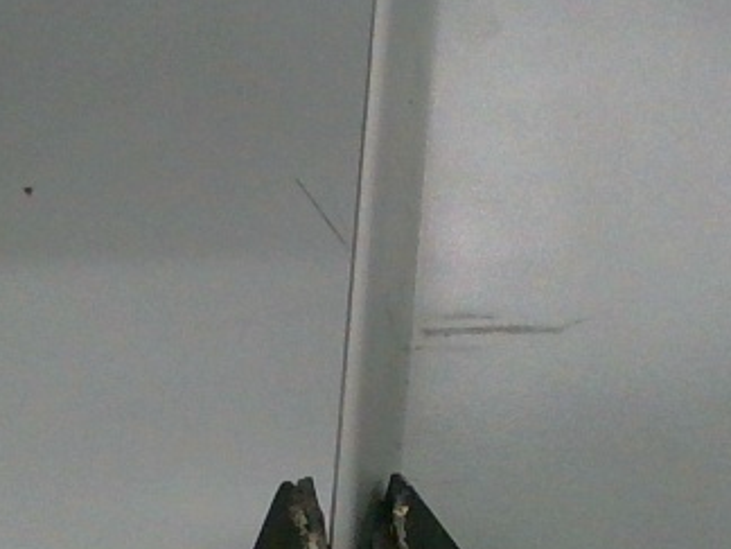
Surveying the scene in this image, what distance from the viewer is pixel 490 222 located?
4.46 inches

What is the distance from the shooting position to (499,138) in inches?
4.58

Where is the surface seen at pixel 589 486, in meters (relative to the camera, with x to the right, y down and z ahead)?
(0.025, 0.024, 0.106)

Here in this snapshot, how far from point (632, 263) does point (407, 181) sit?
0.029 m

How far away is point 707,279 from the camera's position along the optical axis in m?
0.114

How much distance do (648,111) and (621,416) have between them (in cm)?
3.8

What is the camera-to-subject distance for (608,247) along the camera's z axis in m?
0.114

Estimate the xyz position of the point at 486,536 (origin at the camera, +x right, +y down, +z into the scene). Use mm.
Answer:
(13, 30, 104)

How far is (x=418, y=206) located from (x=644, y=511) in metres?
0.044

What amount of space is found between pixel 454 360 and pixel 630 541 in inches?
1.10

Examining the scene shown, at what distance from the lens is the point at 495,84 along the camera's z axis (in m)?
0.118

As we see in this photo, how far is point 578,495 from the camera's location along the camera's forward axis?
0.348 feet

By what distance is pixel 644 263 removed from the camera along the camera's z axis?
11.4 cm

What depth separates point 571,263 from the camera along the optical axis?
113mm

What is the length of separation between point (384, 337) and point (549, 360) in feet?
0.064

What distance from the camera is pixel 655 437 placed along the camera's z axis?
109mm

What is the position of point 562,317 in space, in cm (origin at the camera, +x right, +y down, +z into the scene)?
(2.3, 0.5, 11.1)

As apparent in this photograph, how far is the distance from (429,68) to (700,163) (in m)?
0.035
